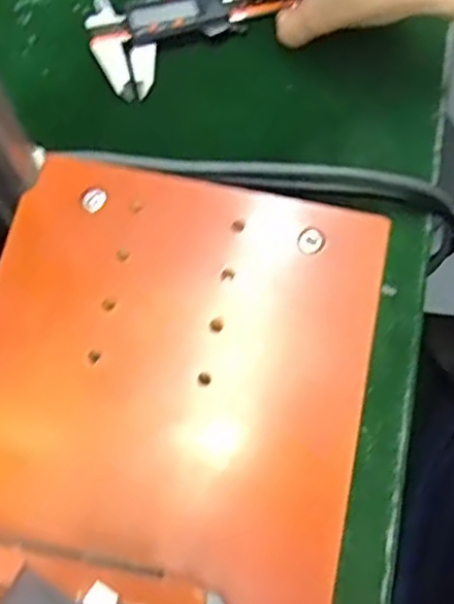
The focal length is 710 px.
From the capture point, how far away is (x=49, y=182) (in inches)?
10.81

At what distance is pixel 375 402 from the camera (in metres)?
0.360

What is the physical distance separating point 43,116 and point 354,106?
0.180 m

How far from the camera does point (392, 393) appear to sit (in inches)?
14.25

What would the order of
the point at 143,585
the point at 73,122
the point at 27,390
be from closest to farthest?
the point at 143,585
the point at 27,390
the point at 73,122

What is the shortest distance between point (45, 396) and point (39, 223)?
66 mm

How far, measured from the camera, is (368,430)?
1.173 ft

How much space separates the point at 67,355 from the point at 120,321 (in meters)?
0.022

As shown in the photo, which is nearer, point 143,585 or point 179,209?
point 143,585

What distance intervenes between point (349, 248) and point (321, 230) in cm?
1.3

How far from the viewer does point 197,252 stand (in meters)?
0.268

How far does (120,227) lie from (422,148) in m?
0.215

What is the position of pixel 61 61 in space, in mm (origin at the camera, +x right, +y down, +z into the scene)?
(-98, -142, 422)

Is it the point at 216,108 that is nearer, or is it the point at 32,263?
the point at 32,263

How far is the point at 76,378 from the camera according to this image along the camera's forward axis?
0.830ft

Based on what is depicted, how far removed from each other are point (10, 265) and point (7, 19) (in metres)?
0.239

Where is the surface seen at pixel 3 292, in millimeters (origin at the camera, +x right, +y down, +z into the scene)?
(-82, -4, 263)

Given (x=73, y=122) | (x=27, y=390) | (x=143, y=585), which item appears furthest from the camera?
(x=73, y=122)

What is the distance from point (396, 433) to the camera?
0.356 metres

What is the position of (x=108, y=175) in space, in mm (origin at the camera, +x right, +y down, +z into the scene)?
(-46, -49, 277)

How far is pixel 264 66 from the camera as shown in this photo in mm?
427

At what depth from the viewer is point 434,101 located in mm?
414

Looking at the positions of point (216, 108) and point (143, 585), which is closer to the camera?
point (143, 585)
